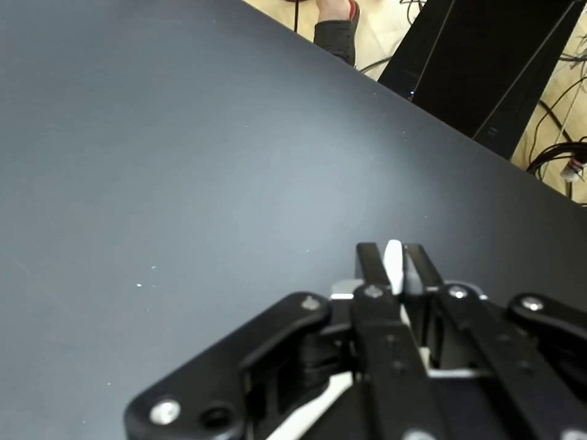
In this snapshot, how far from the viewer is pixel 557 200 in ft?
0.965

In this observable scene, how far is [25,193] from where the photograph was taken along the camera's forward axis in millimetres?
289

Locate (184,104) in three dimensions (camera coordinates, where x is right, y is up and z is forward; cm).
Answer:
(-7.6, 8.1, 31.6)

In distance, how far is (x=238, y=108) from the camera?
12.44 inches

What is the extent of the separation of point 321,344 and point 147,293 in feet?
0.575

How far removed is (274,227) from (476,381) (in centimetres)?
20.0

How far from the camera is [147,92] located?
0.319m

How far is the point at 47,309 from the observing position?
0.861 ft

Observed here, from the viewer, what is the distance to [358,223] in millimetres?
287

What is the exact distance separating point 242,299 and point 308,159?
0.103m

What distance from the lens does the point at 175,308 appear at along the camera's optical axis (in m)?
0.264

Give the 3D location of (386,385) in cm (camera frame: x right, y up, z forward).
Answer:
(1.7, -3.1, 8.2)

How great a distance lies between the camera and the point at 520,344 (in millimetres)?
95

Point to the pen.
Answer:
(394,266)

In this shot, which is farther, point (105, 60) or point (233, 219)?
point (105, 60)

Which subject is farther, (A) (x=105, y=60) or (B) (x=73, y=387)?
(A) (x=105, y=60)

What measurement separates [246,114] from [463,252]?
17.2 cm

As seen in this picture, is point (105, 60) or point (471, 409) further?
point (105, 60)
